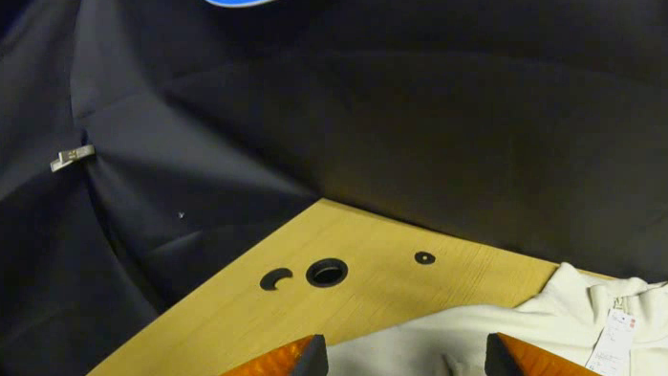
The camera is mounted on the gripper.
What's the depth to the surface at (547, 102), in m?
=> About 0.160 metres.
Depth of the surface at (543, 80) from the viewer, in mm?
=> About 150 millimetres.
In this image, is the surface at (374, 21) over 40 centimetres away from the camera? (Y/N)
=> N.
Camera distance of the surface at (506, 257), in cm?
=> About 32.7 centimetres.
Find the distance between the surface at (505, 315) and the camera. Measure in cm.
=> About 24.0 centimetres.
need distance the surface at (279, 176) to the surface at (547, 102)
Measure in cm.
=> About 43.1 centimetres.
